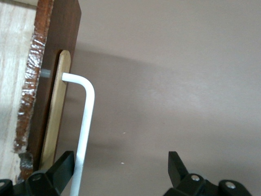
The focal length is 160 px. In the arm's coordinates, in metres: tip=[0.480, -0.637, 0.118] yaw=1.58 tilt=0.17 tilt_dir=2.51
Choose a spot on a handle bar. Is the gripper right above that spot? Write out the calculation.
Handle bar: pixel (85, 123)
Going straight down, the gripper lands at: (119, 137)
Error right in the image ≈ -0.031 m
Error up in the image ≈ 0.041 m
Image right, in the arm's axes = (cos(yaw), sin(yaw)) = (cos(1.58), sin(1.58)) = (-0.009, 1.000)
Image up, in the arm's axes = (-sin(yaw), cos(yaw)) = (-1.000, -0.009)
Move = error right · image right + error up · image up = -0.031 · (-0.009, 1.000) + 0.041 · (-1.000, -0.009) = (-0.041, -0.031) m
Target = tip + move = (0.480, -0.637) + (-0.041, -0.031) = (0.439, -0.668) m
Distance to move = √((-0.041)² + (-0.031)²) = 0.051 m
Lined up (within 0.02 m)? 0.051 ≥ 0.02, so no
